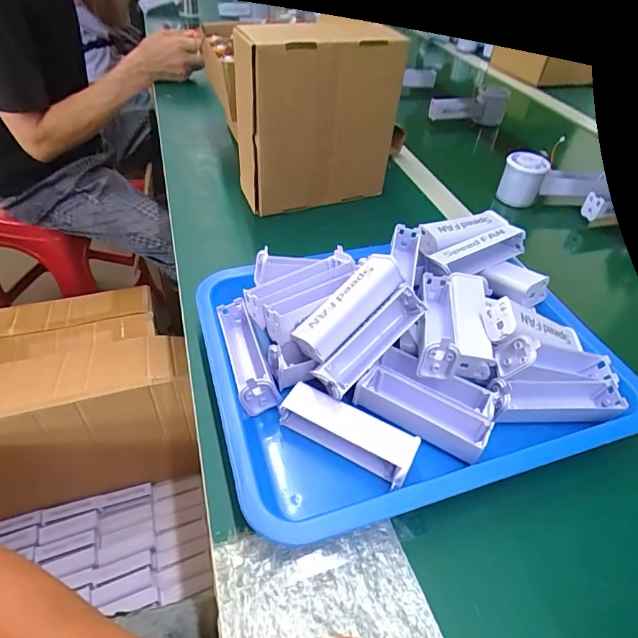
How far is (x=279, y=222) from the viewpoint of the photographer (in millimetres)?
603

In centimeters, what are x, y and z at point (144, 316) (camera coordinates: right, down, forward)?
(-37.9, -0.5, 96.3)

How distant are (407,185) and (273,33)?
267mm

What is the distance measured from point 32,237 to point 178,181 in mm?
660

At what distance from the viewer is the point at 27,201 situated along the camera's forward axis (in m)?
1.010

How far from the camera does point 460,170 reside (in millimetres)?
1005

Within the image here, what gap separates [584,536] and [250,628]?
233 mm

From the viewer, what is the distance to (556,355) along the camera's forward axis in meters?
0.366

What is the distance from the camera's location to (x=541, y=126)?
116.7cm

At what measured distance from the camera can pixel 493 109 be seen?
0.886 metres

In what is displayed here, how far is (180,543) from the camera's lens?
88.7 cm

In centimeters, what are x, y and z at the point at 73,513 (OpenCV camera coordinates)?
(-49.4, 39.3, 89.5)

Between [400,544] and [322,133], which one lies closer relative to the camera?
[400,544]

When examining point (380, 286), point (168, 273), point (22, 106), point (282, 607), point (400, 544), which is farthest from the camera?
point (168, 273)

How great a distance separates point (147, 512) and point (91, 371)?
0.338 metres

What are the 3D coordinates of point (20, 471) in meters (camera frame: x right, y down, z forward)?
(-0.525, 0.268, 0.781)

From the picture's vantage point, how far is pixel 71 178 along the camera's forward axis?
986 mm

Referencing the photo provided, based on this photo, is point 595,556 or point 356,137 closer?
point 595,556

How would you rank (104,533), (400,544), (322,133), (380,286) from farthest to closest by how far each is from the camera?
(104,533), (322,133), (380,286), (400,544)

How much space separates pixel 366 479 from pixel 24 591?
225 mm

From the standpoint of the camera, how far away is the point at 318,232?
655mm

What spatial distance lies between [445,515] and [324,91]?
0.442 metres
